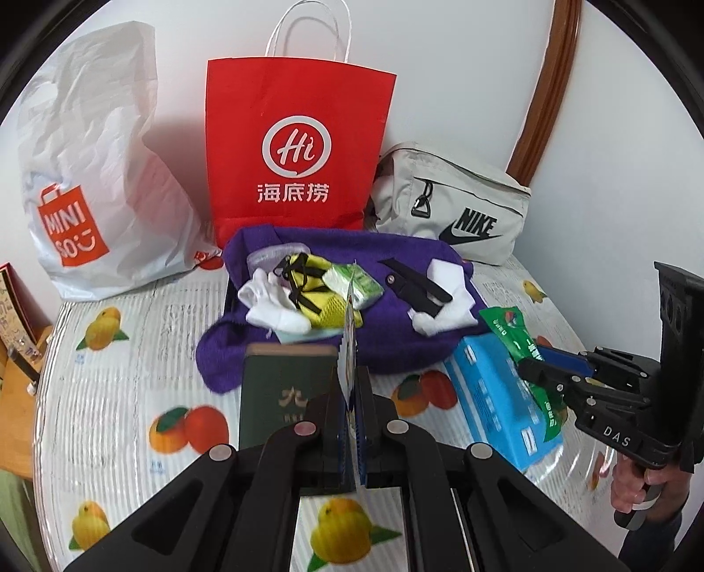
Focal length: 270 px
- Tell me how far into the scene the dark green box at (281, 392) sits, measured from the camera. [centimeters] Round it. Write numbers in words.
- nineteen centimetres
- Which one is more distant from the lens: the purple sweater at (396, 335) or the beige Nike pouch at (458, 207)?
- the beige Nike pouch
- Is the black clip at (414, 286) or the spot at pixel (489, 253) the nearer one?
- the black clip at (414, 286)
- Compare the depth of the red paper bag at (298, 145) and the spot at pixel (181, 427); which is closer to the camera?
- the spot at pixel (181, 427)
- Straight-line distance, the dark green box at (281, 392) to the beige Nike pouch at (458, 207) (centimeters)? Round it. Write numbers in words.
- forty centimetres
- depth from camera for the spot at pixel (310, 135)
[centimeters] Round it. Write numbers in words.
- twenty-eight centimetres
- Depth reading at the spot at pixel (358, 402) (centimeters)? Round it. Write numbers in words.
- ten centimetres
